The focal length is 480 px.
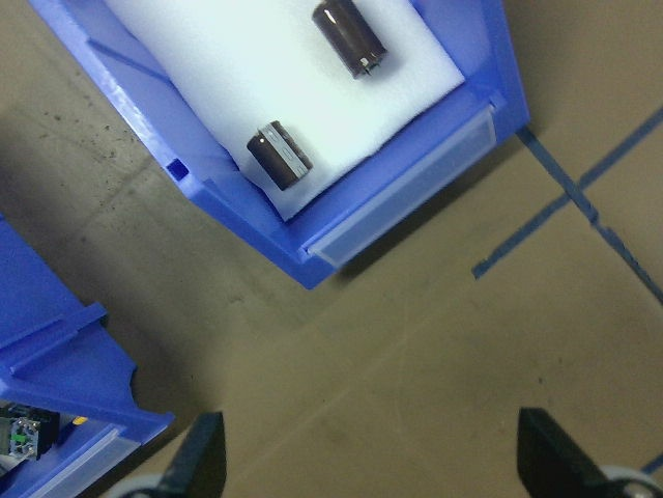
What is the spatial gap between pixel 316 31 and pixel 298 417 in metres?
0.319

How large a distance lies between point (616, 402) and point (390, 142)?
297 millimetres

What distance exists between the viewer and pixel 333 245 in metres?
0.338

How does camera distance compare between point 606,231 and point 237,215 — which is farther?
point 606,231

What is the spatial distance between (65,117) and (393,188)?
0.277 m

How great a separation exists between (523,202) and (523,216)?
11 mm

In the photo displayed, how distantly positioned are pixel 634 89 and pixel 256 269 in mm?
335

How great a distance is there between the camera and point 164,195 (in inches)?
15.73

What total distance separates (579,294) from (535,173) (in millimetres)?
108

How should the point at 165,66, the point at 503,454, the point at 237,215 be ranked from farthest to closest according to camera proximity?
the point at 503,454 → the point at 165,66 → the point at 237,215

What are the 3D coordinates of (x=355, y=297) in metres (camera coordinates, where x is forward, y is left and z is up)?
(0.406, -0.017, -0.042)

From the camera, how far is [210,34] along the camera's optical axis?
360 mm

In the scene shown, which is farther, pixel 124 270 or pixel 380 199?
pixel 124 270

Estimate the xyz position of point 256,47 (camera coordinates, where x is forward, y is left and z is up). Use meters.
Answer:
(0.366, 0.061, 0.154)

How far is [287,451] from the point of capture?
0.429 m

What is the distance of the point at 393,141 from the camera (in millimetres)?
365

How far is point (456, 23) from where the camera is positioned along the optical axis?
0.308 m

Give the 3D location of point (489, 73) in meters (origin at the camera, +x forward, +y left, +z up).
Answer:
(0.313, -0.100, 0.114)

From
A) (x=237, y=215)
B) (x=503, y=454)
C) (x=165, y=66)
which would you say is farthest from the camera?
(x=503, y=454)

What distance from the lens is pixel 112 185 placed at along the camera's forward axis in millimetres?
400

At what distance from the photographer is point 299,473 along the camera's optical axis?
432mm

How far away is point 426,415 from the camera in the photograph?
0.420 m
